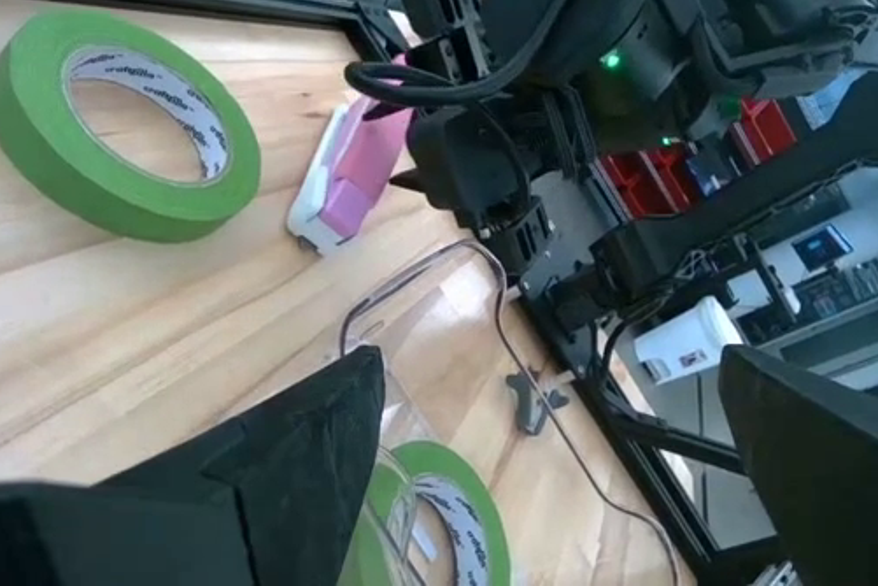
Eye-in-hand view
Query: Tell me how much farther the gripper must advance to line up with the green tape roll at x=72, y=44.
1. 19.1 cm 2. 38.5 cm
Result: 1
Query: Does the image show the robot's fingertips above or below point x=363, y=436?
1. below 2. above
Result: 2
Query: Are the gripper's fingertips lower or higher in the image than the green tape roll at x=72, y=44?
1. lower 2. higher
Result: 1
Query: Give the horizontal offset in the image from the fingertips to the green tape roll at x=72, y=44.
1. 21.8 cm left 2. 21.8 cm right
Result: 1
